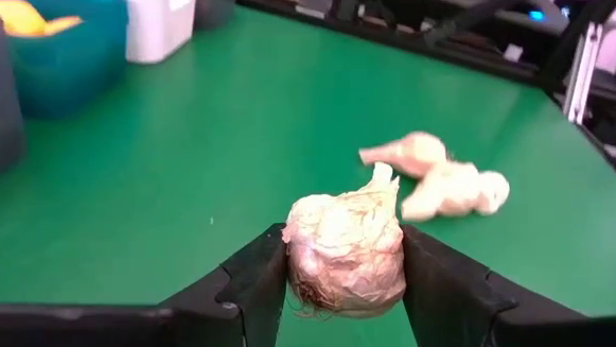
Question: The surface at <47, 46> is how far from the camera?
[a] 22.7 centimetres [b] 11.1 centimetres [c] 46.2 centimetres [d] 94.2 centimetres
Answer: [a]

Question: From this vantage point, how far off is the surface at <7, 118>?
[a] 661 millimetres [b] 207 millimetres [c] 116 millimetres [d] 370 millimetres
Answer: [b]

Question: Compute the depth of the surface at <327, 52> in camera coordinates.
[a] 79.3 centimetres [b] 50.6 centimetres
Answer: [b]

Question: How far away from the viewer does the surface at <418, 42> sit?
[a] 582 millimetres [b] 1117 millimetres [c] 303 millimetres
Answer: [a]

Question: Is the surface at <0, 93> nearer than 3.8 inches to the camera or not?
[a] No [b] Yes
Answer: [a]

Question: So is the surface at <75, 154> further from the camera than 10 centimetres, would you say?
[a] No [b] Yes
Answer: [b]

